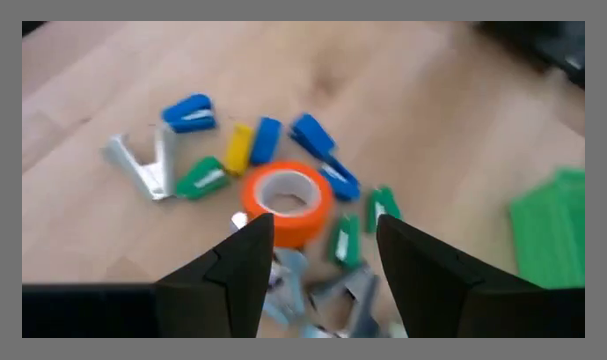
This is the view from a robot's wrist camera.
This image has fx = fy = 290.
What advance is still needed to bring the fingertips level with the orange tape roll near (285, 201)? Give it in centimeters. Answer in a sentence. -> Measured along the approach axis, the fingertips are short of the orange tape roll near (285, 201) by 11.4 centimeters.
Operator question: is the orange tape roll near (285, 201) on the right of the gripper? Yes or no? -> no
